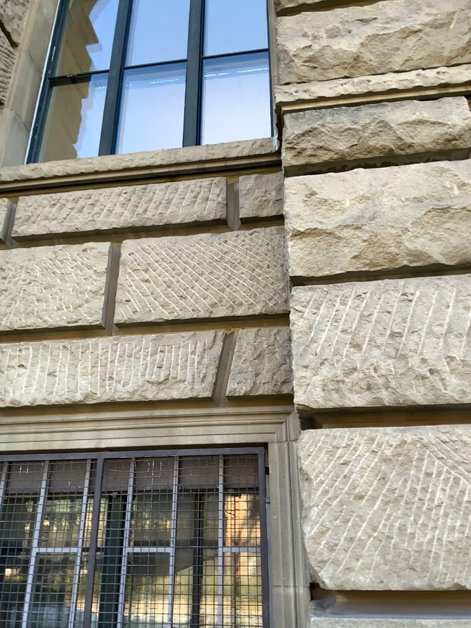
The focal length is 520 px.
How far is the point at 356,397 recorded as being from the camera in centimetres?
164

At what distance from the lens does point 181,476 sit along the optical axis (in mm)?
2211

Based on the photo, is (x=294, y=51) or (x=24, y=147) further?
(x=24, y=147)

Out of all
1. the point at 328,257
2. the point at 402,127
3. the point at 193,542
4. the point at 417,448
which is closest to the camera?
the point at 417,448

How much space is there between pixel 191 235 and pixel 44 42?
7.10 ft

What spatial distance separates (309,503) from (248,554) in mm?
832

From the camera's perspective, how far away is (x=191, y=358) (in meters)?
2.21

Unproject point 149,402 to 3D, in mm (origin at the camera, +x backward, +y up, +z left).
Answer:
(-2174, -397, 355)

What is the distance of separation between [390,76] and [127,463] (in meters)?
2.03

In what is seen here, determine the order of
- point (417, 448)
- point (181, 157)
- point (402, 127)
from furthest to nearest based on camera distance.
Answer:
1. point (181, 157)
2. point (402, 127)
3. point (417, 448)

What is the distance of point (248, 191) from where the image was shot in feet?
8.26

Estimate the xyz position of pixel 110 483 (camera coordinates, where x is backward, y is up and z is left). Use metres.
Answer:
(-2.22, -0.75, 0.53)

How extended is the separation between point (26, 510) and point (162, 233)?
1.37 meters

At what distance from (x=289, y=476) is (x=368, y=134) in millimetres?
1366

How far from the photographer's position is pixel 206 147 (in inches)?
105

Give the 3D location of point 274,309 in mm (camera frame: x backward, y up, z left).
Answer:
(-2240, -7, -173)

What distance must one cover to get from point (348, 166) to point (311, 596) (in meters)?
1.56

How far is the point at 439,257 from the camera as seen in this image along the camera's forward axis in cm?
184

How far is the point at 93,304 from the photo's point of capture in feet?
7.83

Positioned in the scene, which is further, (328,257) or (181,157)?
(181,157)

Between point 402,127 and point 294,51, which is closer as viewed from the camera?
point 402,127

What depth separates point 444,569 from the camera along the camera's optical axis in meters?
1.41

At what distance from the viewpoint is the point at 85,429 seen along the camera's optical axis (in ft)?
7.27
